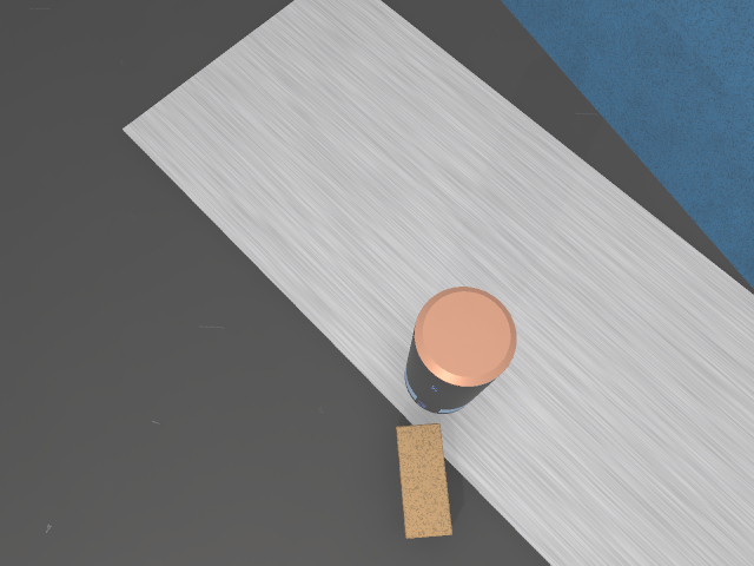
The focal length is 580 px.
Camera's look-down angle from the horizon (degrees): 71
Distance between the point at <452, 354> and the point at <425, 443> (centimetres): 12.4
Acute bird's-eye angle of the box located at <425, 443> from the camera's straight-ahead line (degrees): 3
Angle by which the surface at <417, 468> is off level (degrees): 0
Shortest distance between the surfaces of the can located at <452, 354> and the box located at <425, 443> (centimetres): 0.7
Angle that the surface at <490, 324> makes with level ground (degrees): 0
